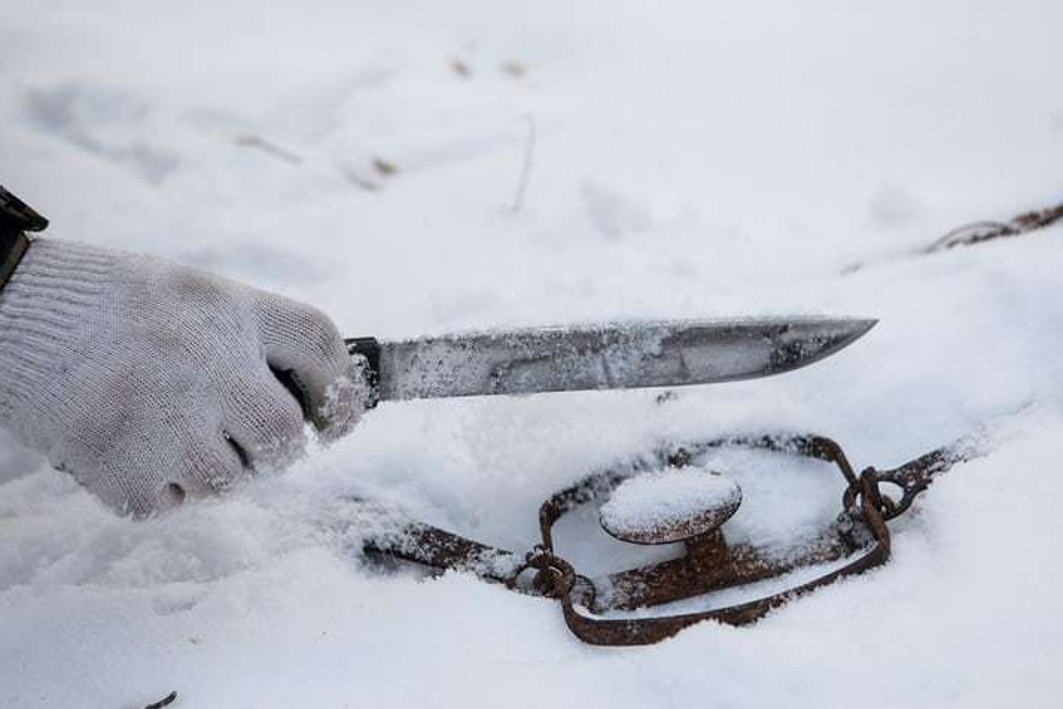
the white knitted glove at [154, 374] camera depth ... 47.2 centimeters
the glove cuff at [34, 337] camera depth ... 47.9 centimeters
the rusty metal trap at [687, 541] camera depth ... 51.9 centimeters
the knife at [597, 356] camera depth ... 51.2 centimeters
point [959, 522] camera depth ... 48.9 centimeters
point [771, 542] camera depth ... 52.3 centimeters
